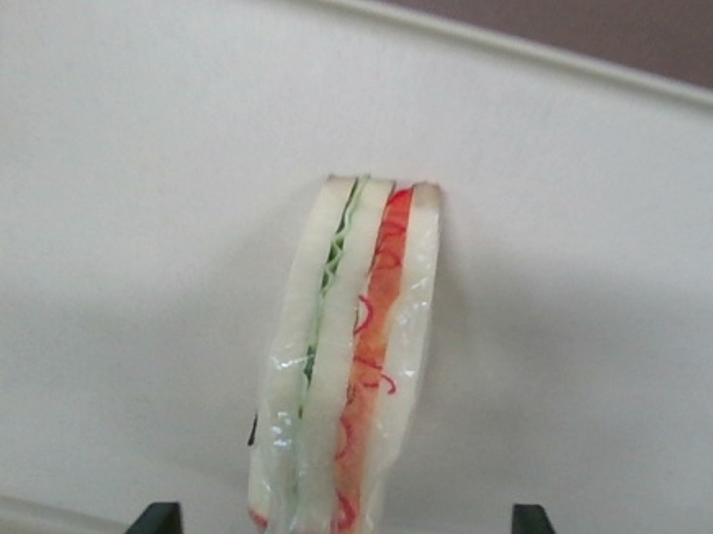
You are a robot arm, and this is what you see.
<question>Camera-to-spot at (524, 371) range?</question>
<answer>About 26.5 centimeters</answer>
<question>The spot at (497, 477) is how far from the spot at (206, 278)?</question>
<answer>About 15.5 centimeters</answer>
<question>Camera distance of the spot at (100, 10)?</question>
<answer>About 25.5 centimeters</answer>
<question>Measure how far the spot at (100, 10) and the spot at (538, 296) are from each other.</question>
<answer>About 20.4 centimeters</answer>
